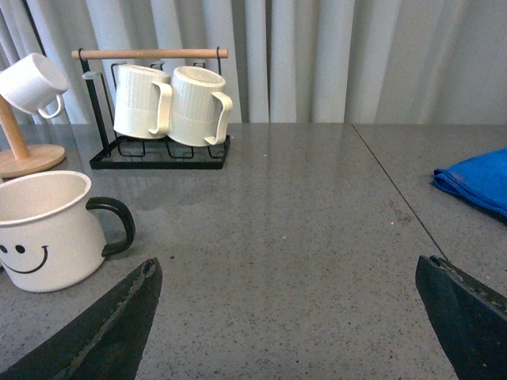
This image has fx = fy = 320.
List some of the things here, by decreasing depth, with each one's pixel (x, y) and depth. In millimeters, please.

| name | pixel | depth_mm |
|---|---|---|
| black wire dish rack | [124, 152] | 569 |
| wooden mug holder | [22, 159] | 530 |
| white mug | [32, 82] | 455 |
| white mug | [142, 99] | 442 |
| white mug | [200, 111] | 438 |
| blue cloth | [482, 180] | 420 |
| white mug | [51, 240] | 262 |

